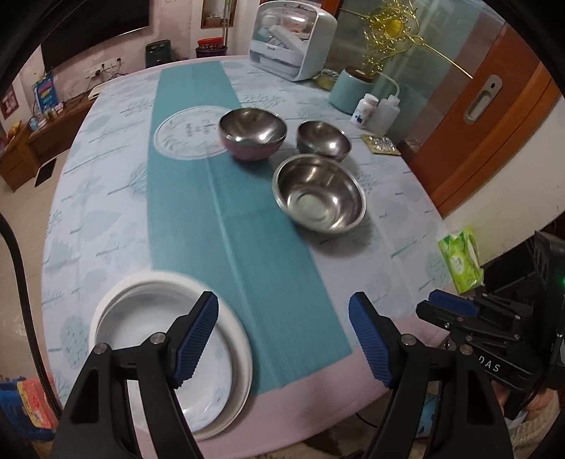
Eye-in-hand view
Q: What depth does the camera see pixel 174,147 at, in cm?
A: 36.5 centimetres
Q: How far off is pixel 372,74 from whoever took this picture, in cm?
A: 50.5 centimetres
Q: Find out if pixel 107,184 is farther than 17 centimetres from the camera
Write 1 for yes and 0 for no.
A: 1
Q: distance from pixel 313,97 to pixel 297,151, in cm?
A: 29.6 centimetres
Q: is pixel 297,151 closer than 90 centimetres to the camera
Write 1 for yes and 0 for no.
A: 1
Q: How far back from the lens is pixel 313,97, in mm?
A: 556 millimetres
